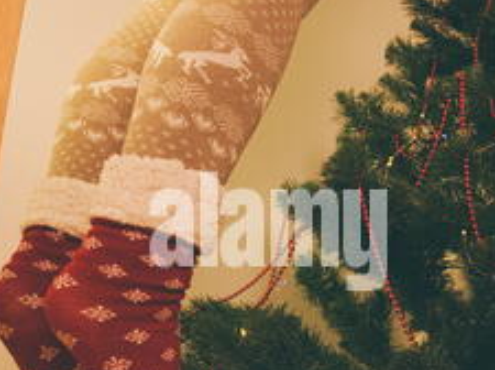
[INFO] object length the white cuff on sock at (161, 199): 10.9 cm.
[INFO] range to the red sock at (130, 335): 95.3 cm.
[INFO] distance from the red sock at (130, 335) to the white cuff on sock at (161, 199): 12.5 cm.
